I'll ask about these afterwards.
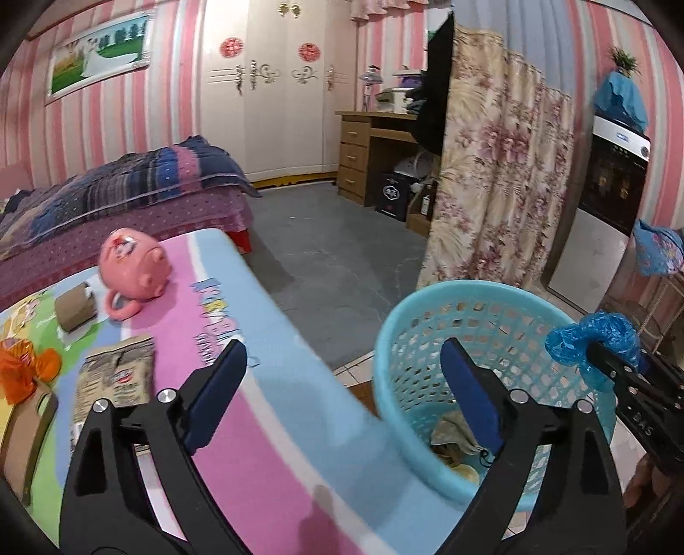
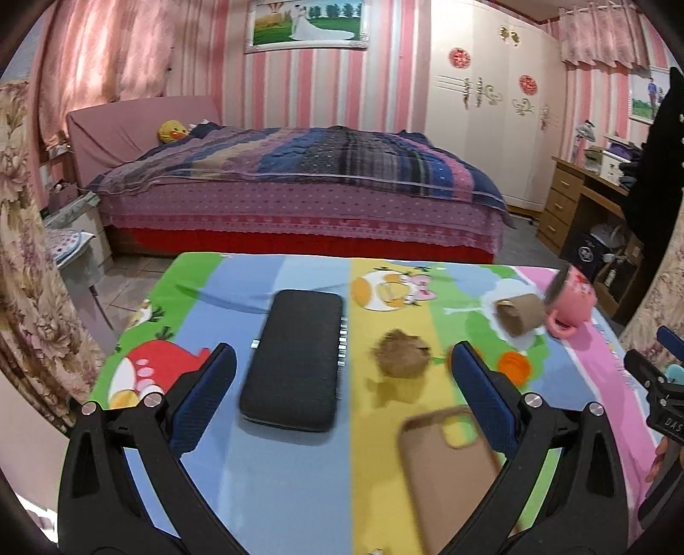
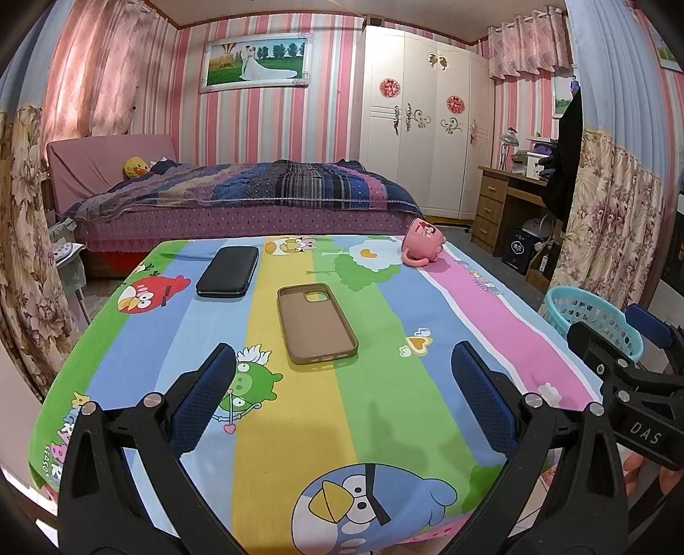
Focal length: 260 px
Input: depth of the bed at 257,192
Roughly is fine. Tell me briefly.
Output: Maybe 116 centimeters.
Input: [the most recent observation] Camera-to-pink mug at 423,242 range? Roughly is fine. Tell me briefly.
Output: The pink mug at 423,242 sits about 49 centimeters away.
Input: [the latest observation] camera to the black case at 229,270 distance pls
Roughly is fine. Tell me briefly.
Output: 40 centimeters.
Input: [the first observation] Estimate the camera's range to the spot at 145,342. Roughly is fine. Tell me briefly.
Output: I'd say 18 centimeters.
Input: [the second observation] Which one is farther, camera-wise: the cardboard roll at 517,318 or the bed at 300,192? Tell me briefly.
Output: The bed is the farther one.
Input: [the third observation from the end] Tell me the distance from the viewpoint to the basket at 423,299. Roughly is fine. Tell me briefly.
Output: The camera is 26 centimeters from the basket at 423,299.
